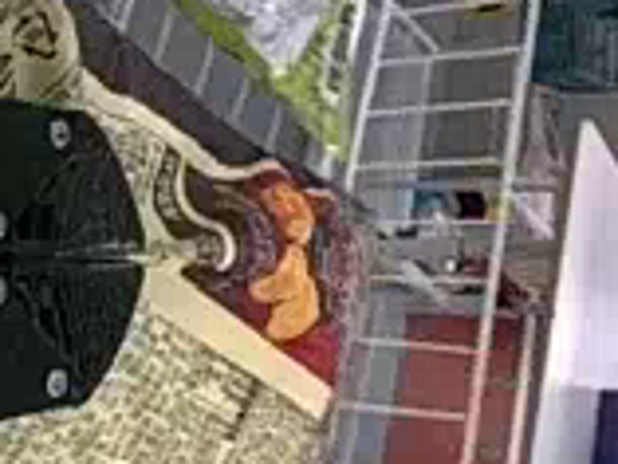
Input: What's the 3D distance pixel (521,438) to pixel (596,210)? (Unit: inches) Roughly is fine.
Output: Just about 14 inches.
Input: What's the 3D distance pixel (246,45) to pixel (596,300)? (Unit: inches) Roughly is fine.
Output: Just about 38 inches.
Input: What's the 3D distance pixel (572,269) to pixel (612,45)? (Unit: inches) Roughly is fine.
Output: Just about 40 inches.
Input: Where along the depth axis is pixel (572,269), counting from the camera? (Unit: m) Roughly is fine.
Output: I'd estimate 1.10 meters.
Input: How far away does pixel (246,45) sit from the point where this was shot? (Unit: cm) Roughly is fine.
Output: Depth: 31 centimeters.
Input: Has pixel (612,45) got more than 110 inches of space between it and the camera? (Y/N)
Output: N.
